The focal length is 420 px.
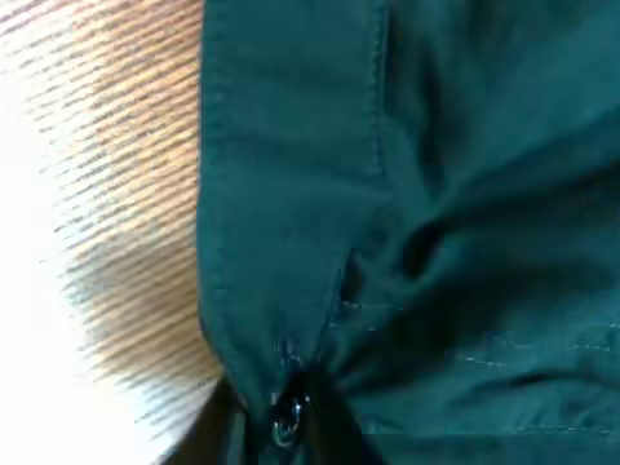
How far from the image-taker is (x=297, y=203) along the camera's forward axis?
9.9 cm

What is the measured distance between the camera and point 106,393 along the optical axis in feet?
0.298

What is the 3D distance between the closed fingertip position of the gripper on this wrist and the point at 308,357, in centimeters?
1.1

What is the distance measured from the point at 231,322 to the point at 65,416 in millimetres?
42

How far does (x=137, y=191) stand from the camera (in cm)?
8.5

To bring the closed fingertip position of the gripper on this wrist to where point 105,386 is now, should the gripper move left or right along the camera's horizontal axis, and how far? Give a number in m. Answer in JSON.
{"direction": "left", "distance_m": 0.038}

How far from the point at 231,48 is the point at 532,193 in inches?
3.43

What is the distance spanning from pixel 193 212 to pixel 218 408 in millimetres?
41

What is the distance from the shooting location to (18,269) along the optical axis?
80 mm

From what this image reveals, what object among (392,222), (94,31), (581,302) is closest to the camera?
(94,31)

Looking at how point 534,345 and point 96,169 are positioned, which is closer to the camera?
point 96,169

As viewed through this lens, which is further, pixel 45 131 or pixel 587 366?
pixel 587 366

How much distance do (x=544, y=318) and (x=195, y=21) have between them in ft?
0.393

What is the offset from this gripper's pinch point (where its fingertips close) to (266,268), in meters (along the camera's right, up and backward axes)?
(-0.003, 0.026, -0.003)

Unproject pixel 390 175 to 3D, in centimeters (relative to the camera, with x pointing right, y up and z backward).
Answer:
(1.9, 1.4, -10.3)

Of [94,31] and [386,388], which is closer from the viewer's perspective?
[94,31]

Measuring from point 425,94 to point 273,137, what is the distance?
3.8cm

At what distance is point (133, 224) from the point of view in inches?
3.37

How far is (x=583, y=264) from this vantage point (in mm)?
126

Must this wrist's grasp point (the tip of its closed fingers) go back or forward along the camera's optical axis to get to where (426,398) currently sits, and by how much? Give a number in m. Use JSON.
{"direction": "forward", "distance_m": 0.023}

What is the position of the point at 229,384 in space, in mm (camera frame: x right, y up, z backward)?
(-16, -29, -79)

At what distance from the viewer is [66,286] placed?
0.275ft

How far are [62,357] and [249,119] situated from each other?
0.066 m

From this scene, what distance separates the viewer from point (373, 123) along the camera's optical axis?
100 mm

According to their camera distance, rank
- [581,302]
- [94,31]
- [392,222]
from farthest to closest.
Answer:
[581,302] → [392,222] → [94,31]

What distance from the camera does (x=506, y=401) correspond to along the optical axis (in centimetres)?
12.7

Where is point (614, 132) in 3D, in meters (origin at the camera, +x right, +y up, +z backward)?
(0.083, 0.027, -0.120)
